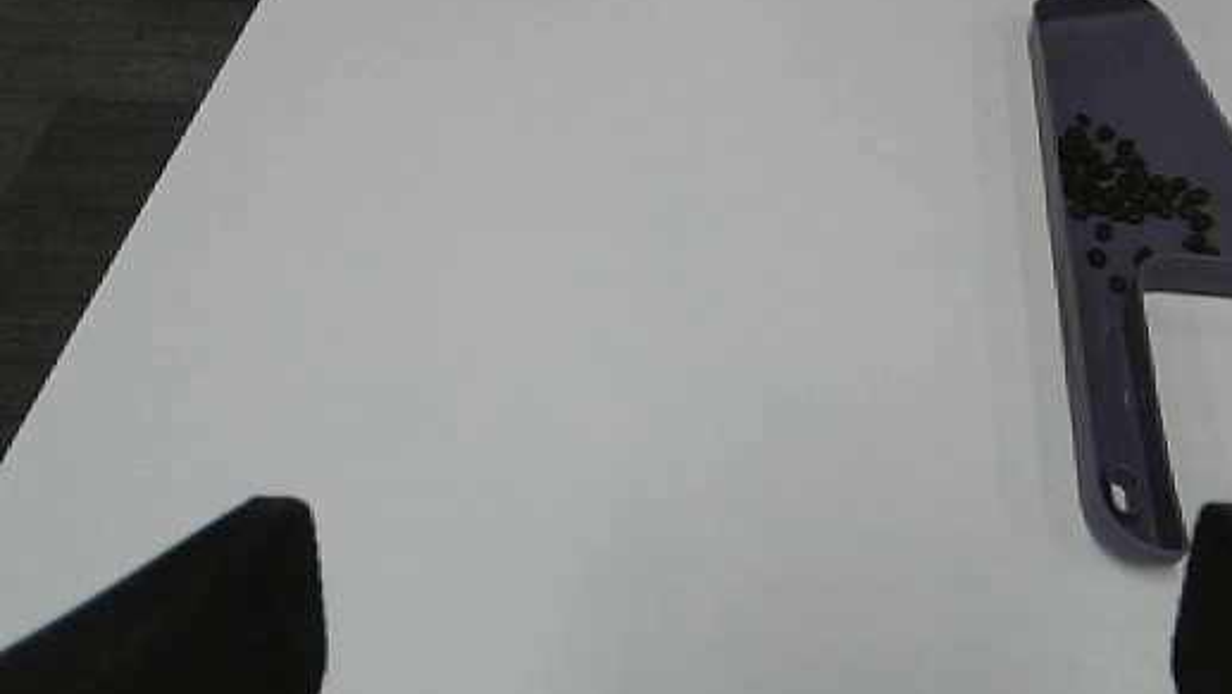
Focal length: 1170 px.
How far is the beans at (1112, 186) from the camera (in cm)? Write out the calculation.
Actual size ≈ 8.0 cm
Opposite edges: (1058, 150), (1212, 255)
Apparent size = √((1212 − 1058)² + (255 − 150)²) = 186 px
Distance from the camera = focal length × actual size / apparent size = 1170 × 8.0 / 186 = 50.3 cm
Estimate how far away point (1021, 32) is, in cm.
59.9
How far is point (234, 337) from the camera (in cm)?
46.0
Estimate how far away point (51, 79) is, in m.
1.733
